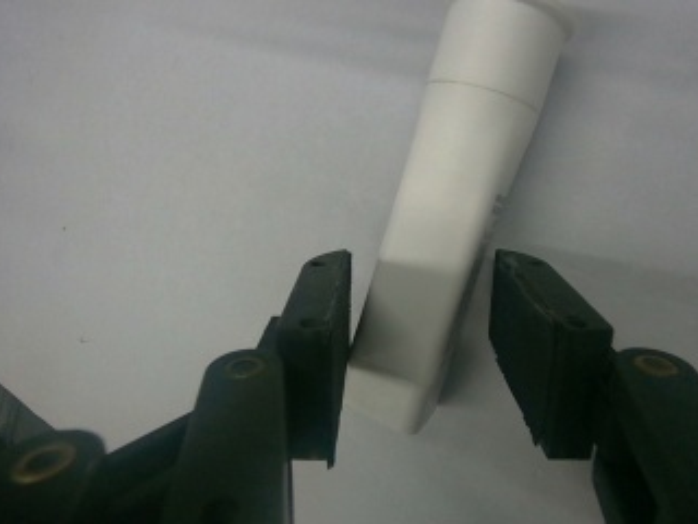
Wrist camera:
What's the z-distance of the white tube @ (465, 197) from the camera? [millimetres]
91 mm

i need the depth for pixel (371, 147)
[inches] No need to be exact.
5 in

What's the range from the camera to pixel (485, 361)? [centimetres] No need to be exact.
11 cm

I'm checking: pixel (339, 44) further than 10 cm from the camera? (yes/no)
yes

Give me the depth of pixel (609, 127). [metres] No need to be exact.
0.10 m

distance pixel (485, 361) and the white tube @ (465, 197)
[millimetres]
40 mm

